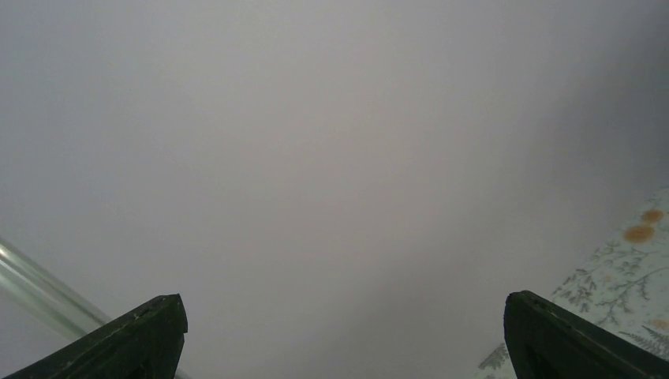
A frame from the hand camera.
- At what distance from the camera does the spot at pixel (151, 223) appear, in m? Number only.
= 0.425
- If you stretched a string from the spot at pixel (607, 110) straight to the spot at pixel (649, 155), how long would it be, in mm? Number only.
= 122
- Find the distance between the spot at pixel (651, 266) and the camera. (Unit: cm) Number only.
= 49.9
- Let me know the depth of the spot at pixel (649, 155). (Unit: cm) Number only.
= 56.8
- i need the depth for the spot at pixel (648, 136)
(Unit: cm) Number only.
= 55.9
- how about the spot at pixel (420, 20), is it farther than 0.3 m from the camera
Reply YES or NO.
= YES
